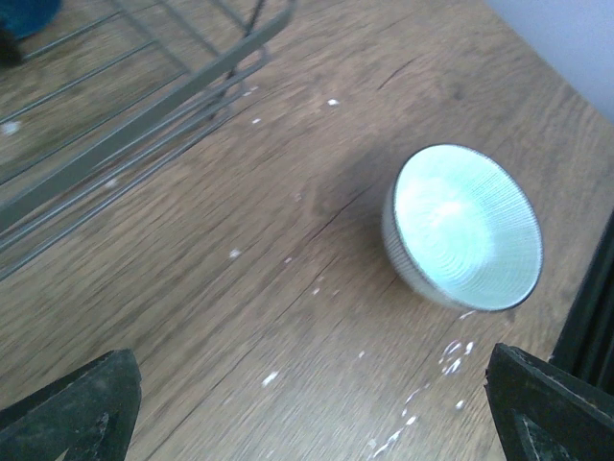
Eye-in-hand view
> What is the depth value of the spot at pixel x=64, y=351? Roughly is fine.
8 in.
> Give me the range from the camera to the spot at pixel x=408, y=187. Roughly is fine.
10 in.
> Estimate the camera's range to the spot at pixel x=216, y=419. Roughly is fine.
8 in.
> depth from camera for the spot at pixel x=339, y=113
Roughly is fine.
12 in.
> How far back from the lens is the spot at pixel x=374, y=52? Roughly is fine.
14 in.
